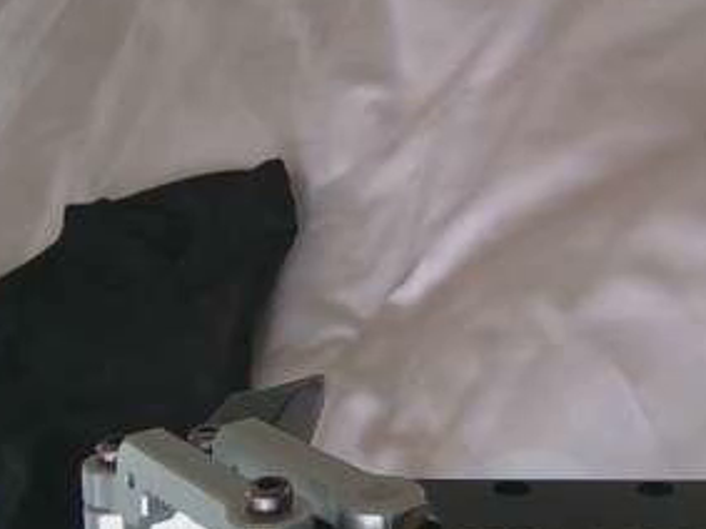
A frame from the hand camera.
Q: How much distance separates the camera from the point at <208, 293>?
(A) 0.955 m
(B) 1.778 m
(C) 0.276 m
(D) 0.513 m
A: D
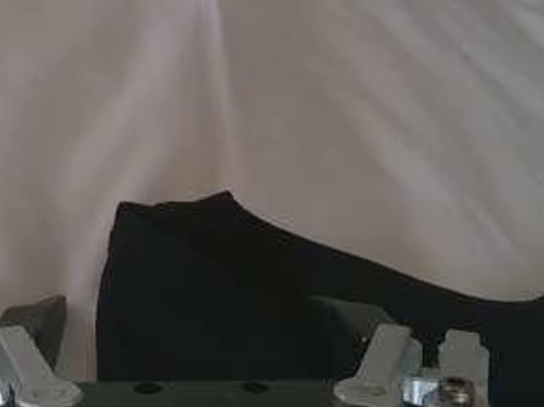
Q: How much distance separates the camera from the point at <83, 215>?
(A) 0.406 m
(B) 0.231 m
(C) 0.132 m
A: B
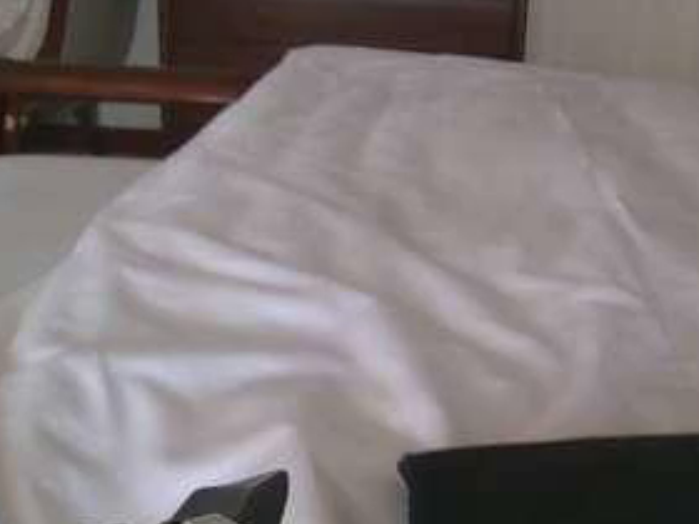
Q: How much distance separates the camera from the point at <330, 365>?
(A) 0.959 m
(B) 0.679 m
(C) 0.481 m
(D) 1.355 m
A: C
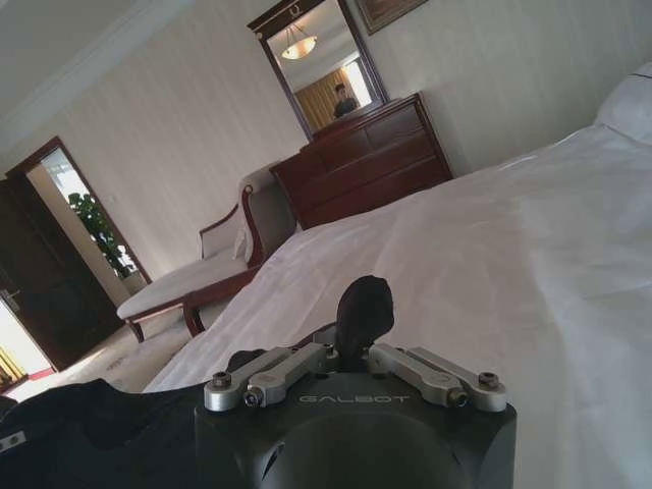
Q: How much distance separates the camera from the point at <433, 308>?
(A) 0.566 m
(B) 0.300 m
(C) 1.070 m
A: A
